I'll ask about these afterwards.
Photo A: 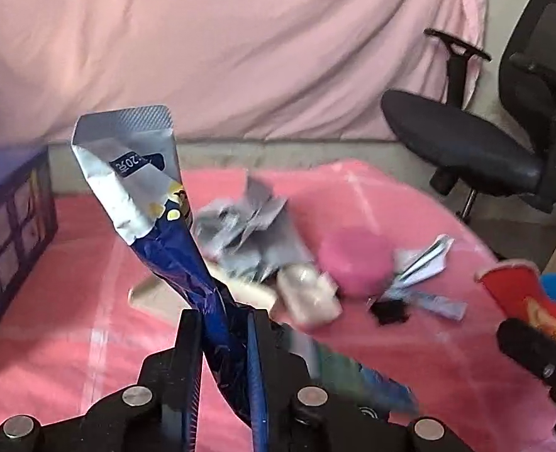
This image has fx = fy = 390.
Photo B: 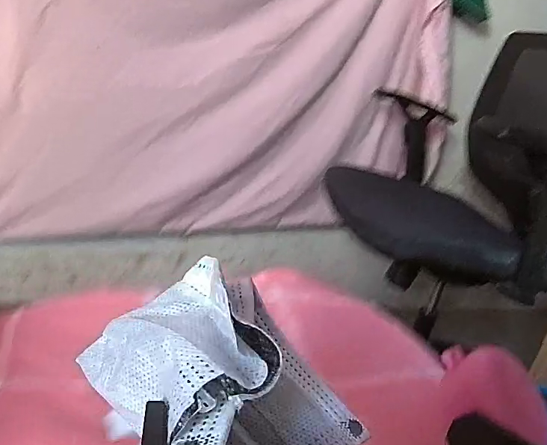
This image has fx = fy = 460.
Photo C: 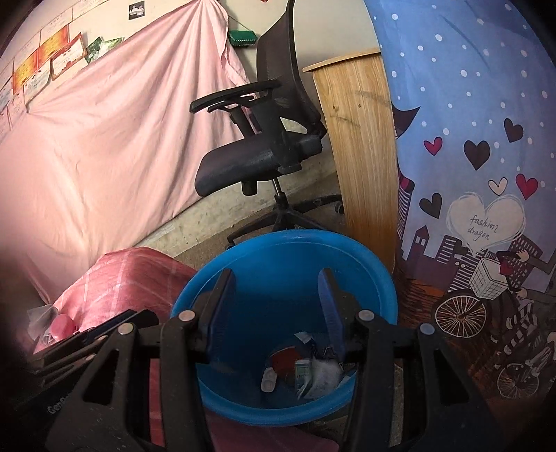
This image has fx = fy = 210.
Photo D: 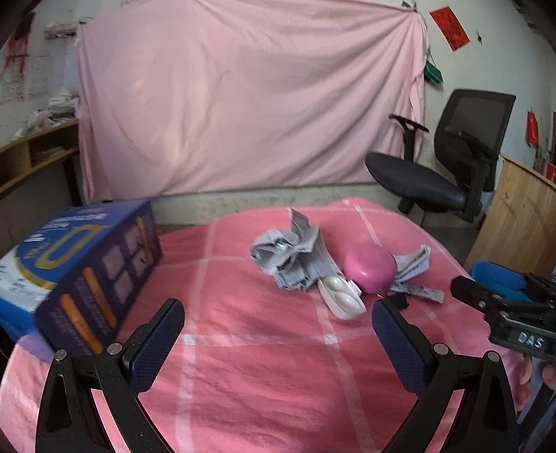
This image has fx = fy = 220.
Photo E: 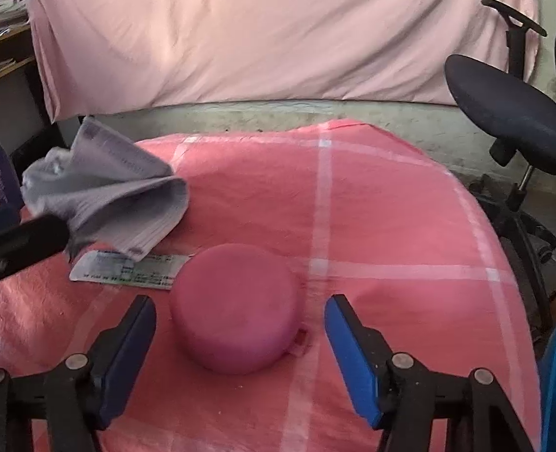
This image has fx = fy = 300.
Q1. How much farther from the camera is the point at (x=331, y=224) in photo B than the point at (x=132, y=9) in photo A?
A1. 43.3 centimetres.

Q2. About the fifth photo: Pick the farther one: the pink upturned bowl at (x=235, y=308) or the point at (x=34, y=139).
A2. The point at (x=34, y=139).

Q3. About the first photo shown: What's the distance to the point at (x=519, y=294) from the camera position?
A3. About 23.7 centimetres.

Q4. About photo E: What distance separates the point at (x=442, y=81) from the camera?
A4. About 80.3 centimetres.

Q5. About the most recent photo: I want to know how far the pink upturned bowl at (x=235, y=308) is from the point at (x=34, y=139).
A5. About 159.1 centimetres.

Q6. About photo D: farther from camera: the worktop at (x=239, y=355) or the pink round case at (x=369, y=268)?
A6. The pink round case.

